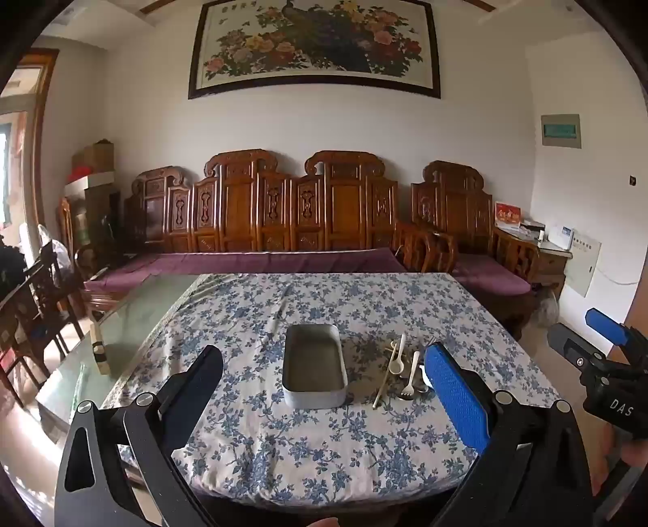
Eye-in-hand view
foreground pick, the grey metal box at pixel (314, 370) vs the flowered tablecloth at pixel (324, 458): the flowered tablecloth
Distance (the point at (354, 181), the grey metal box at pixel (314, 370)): 131.9 centimeters
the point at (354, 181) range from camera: 152.8 centimeters
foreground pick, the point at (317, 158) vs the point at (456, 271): the point at (456, 271)
